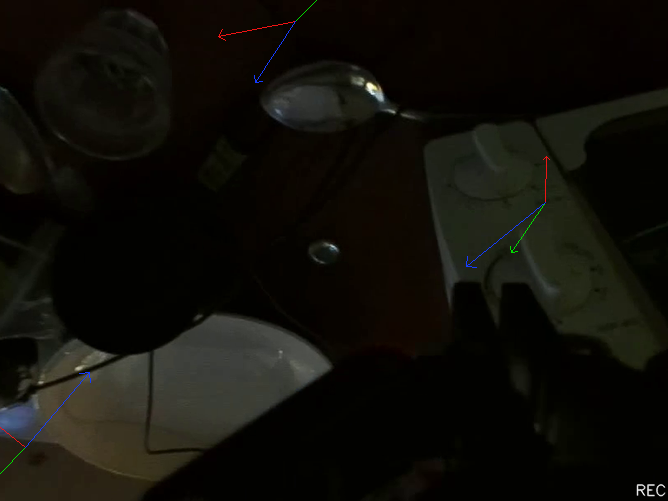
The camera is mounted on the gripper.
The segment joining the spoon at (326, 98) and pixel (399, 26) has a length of 5.3 cm.
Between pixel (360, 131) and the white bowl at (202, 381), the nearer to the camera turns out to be pixel (360, 131).
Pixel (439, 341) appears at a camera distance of 48.2 cm.
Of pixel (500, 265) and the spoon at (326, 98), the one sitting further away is the spoon at (326, 98).
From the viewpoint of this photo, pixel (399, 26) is 30.9 cm away.
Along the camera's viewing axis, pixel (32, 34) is 30.1 cm out.
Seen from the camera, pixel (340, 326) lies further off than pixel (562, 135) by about 15.3 cm.
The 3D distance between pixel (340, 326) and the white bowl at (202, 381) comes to 11.2 cm.
